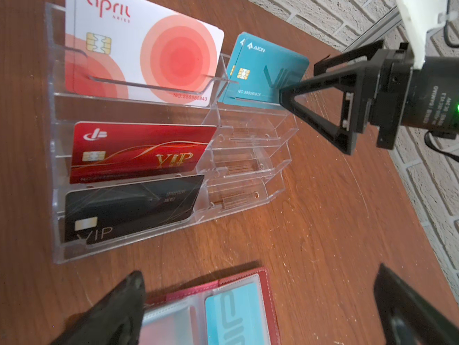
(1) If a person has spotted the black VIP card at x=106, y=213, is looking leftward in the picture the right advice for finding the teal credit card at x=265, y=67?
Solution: no
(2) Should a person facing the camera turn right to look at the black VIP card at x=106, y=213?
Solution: yes
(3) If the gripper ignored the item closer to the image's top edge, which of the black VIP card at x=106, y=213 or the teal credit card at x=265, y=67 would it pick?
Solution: the black VIP card
